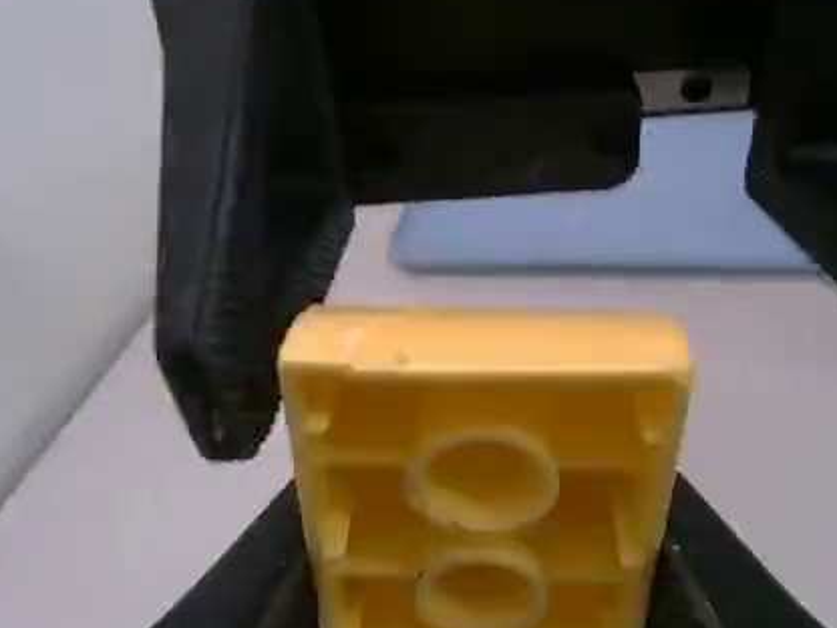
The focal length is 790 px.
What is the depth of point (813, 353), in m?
0.491
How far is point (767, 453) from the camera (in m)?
0.431
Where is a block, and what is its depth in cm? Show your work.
Position in the image: (483, 474)
Opposite edges: (296, 494), (671, 494)
Apparent size = 671 − 296 = 375 px
Physical size ≈ 3.3 cm
Depth = focal length × physical size ÷ apparent size = 790 × 3.3 ÷ 375 = 7.0 cm
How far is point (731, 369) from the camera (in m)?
0.487
